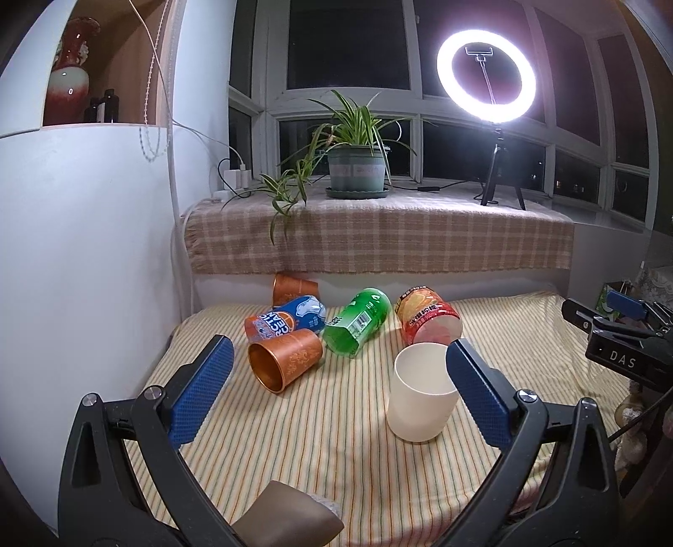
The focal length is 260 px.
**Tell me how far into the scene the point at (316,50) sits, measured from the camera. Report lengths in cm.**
Approx. 92.0 centimeters.

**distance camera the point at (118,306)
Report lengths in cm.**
Approx. 30.3 centimeters.

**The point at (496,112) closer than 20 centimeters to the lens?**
No.

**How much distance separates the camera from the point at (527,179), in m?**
Approx. 1.142 meters.

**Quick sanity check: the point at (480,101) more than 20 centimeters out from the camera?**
Yes.

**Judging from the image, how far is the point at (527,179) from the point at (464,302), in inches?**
Approx. 47.1 inches.

